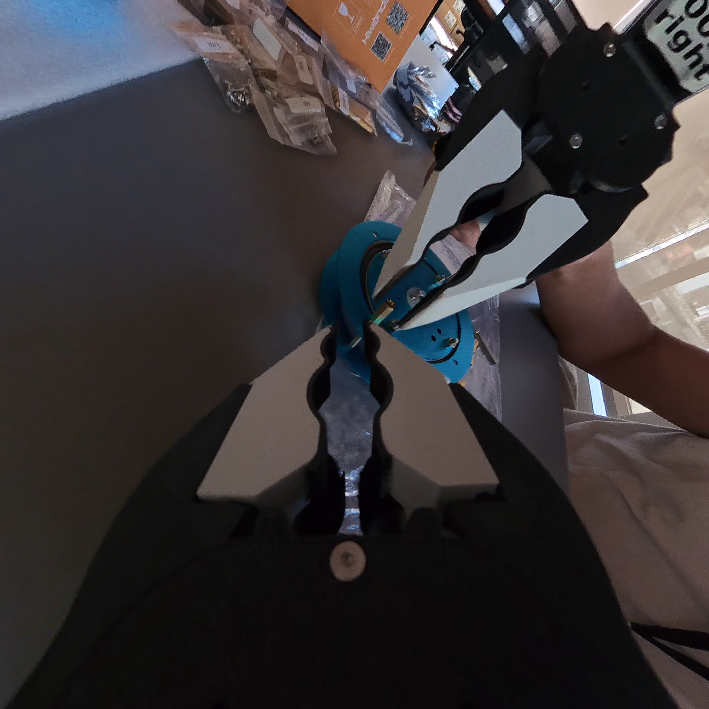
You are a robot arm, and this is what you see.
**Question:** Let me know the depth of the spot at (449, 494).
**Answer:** Around 6.4 cm.

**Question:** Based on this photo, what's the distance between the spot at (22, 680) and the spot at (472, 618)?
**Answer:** Around 12.1 cm.

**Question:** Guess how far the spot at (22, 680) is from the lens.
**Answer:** Around 7.9 cm.

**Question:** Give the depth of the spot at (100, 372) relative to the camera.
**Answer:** Around 11.1 cm.

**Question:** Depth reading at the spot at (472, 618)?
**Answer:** Around 4.4 cm.

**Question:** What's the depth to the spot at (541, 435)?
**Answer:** Around 28.2 cm.

